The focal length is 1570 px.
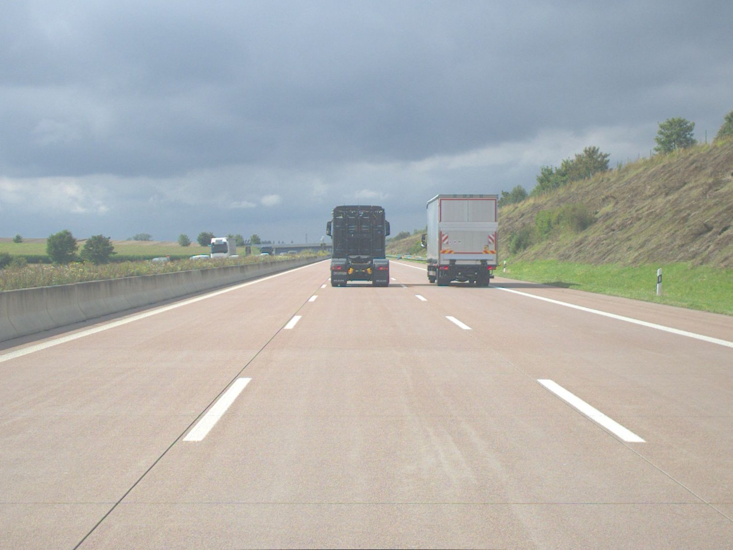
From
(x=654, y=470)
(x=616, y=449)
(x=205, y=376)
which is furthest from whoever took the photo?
(x=205, y=376)

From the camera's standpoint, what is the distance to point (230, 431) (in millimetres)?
13096

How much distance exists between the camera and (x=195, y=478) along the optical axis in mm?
10524

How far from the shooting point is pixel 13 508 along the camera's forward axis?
916 centimetres

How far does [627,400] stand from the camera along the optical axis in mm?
16072

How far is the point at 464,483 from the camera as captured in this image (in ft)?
33.9

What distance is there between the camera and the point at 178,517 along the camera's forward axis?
8943 mm

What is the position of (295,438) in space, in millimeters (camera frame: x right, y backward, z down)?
(-565, -12529, 1298)

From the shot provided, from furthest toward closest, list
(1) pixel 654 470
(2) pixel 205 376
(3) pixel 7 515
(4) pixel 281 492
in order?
(2) pixel 205 376 → (1) pixel 654 470 → (4) pixel 281 492 → (3) pixel 7 515

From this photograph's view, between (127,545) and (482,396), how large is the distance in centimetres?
845

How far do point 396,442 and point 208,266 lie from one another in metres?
48.2

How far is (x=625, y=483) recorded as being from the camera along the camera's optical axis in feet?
33.6

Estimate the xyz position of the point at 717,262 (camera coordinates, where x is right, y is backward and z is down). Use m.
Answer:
(14.22, -63.60, -0.50)

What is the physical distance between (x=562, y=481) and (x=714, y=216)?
69.3 m

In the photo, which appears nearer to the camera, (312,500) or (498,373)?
(312,500)

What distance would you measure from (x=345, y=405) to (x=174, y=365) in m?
5.55

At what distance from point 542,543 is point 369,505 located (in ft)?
4.79

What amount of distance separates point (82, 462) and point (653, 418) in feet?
18.0

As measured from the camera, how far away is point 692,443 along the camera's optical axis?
40.8 ft

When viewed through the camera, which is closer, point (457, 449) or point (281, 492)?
point (281, 492)

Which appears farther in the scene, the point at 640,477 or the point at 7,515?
the point at 640,477

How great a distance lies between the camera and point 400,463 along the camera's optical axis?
36.9 feet

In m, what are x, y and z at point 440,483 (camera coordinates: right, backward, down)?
(0.48, -10.23, 1.35)
